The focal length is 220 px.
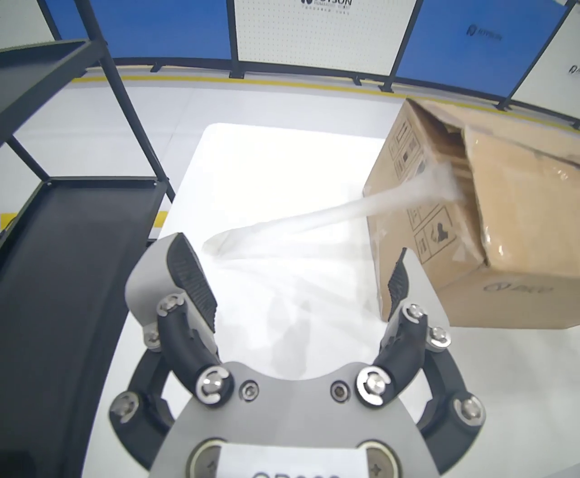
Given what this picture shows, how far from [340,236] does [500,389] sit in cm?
27.9

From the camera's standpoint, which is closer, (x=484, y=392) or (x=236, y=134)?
(x=484, y=392)

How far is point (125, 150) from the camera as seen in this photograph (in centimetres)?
130.4

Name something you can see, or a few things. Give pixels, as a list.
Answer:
- pale translucent strip (313, 220)

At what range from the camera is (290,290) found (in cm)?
28.1

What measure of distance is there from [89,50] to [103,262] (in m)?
0.418

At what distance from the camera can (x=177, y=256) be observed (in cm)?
10.0

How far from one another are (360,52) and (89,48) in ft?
7.314

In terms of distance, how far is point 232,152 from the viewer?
0.423 meters

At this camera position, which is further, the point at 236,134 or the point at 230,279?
the point at 236,134

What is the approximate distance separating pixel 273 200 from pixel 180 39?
7.660 ft

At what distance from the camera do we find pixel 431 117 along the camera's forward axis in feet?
0.795

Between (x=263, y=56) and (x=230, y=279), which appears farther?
(x=263, y=56)

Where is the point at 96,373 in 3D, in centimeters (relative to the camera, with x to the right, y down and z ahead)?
(-36.0, 24.2, 36.3)

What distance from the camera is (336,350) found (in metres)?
0.246

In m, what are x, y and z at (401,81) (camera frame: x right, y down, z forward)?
(1.046, -1.575, 2.070)

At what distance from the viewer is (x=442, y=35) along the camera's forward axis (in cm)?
171.5

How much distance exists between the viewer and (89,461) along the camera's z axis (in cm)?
17.1
